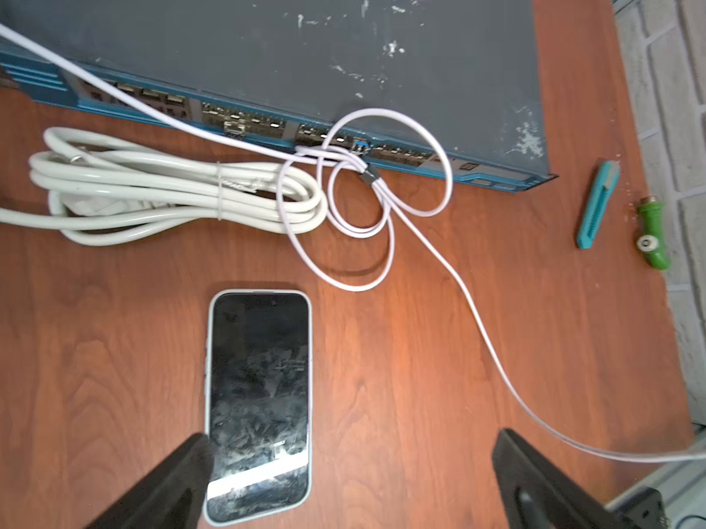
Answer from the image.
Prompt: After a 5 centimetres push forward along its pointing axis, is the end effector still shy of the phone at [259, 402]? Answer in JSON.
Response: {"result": true}

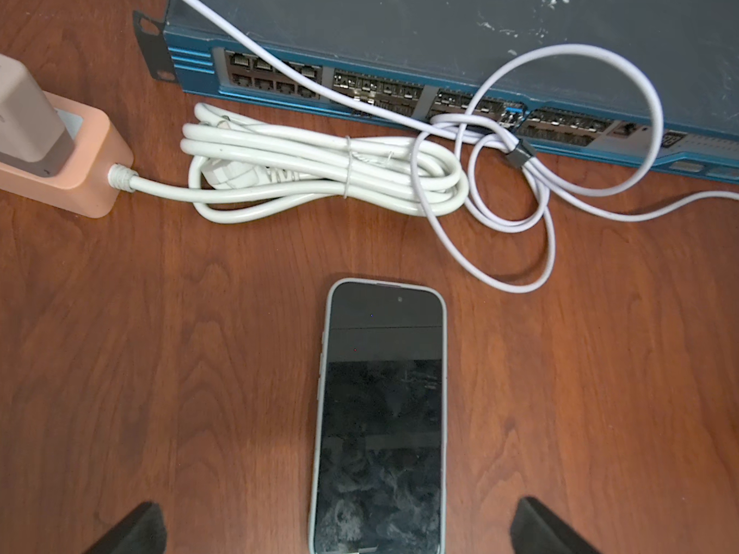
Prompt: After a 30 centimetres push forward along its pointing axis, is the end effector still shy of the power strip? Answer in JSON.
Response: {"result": false}

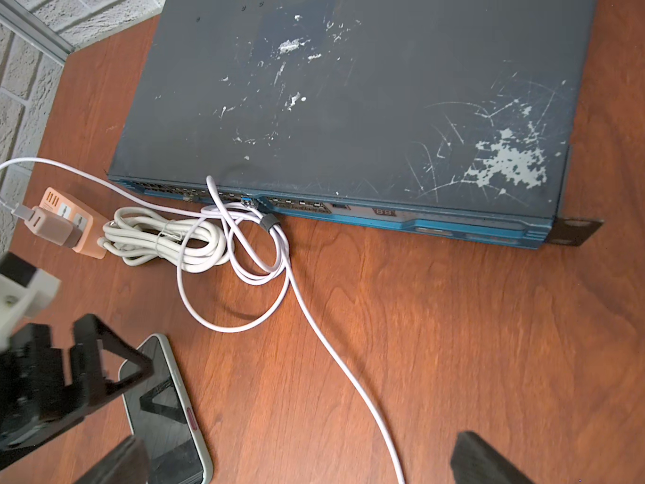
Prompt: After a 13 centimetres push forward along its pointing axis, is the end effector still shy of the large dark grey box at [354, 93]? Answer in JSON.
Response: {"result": true}

